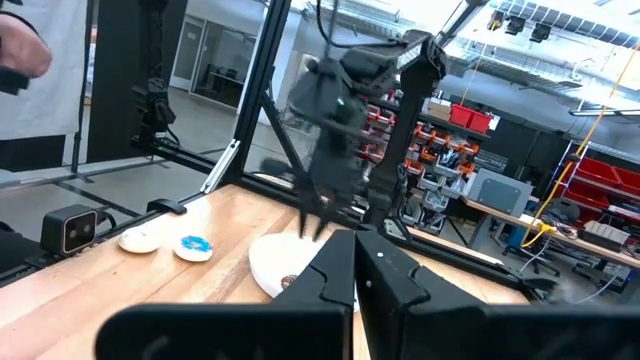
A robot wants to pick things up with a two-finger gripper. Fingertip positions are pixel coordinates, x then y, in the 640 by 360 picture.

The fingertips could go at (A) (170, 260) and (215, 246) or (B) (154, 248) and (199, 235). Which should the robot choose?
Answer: A

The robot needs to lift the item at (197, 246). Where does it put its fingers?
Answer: [[166, 248], [218, 256]]

